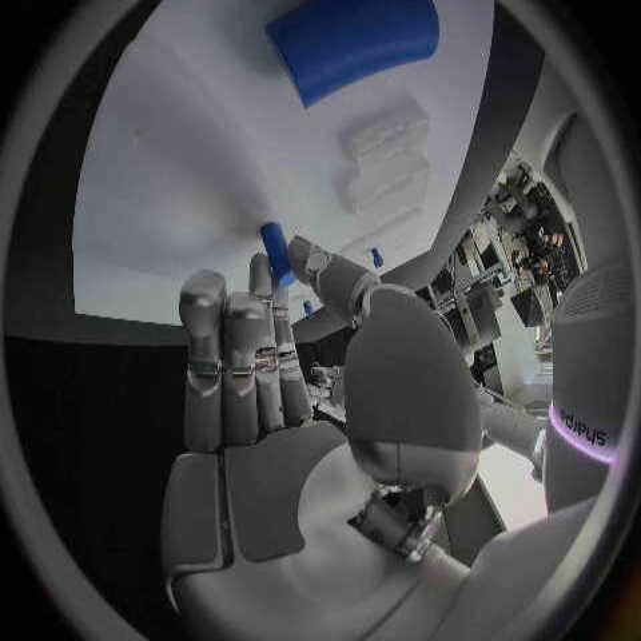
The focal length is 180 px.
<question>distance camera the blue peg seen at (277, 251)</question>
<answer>About 120 mm</answer>
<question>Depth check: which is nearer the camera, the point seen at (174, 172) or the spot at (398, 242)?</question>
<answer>The point seen at (174, 172)</answer>
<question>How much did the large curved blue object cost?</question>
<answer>I can't tell its price from a photo.</answer>
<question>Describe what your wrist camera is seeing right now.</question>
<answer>My grey, jointed robotic hand reaches towards a pale surface, with blue objects and some whitish blocky shapes on or near it. To the right there is a grey robot body with a glowing purple band, and a cluttered room lies in the background.</answer>
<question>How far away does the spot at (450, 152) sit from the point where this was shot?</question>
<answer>About 111 mm</answer>
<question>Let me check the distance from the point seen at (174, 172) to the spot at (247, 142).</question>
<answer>About 43 mm</answer>
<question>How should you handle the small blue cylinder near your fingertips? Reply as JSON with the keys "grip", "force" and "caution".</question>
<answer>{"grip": "pinch it between the thumb and a fingertip", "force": "light but steady", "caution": "its rounded sides could roll or slip, so check the grip before moving"}</answer>
